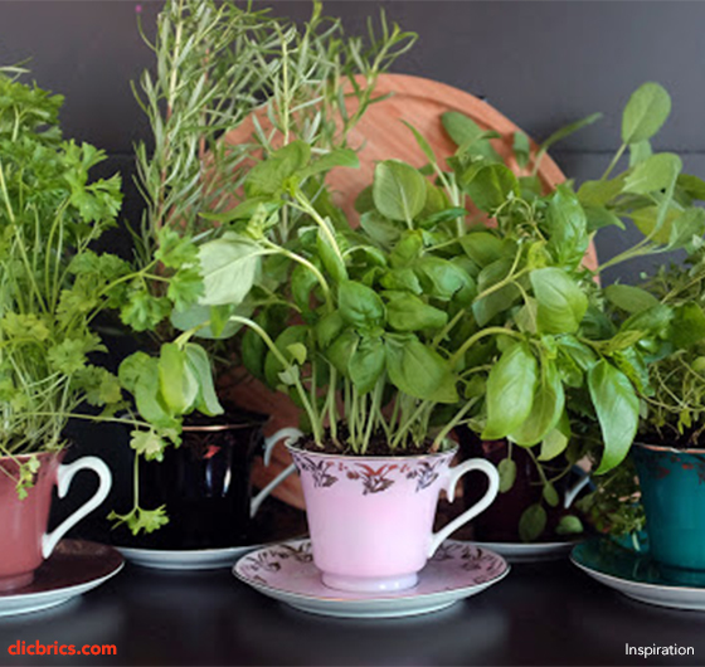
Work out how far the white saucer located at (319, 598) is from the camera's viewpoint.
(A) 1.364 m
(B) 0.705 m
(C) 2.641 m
B

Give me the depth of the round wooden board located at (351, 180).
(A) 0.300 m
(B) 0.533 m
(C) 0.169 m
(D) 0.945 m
D

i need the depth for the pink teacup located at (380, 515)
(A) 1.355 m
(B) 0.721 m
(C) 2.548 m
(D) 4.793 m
B

